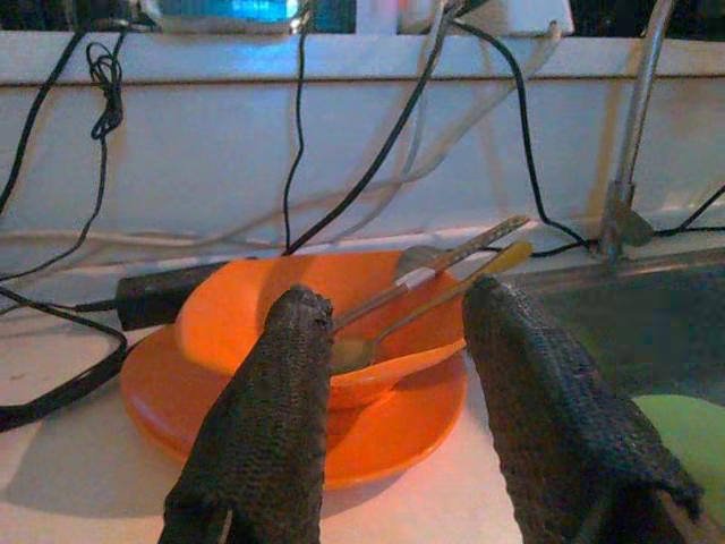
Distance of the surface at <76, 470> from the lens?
25 cm

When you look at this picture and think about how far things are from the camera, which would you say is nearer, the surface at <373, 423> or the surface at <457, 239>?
the surface at <373, 423>

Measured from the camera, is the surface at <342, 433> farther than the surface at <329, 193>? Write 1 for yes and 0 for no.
0

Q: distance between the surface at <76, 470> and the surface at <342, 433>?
14 cm

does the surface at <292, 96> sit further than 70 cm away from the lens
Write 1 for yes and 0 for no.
0

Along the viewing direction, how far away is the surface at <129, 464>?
25 cm

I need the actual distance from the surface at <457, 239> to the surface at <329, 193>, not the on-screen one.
16 cm

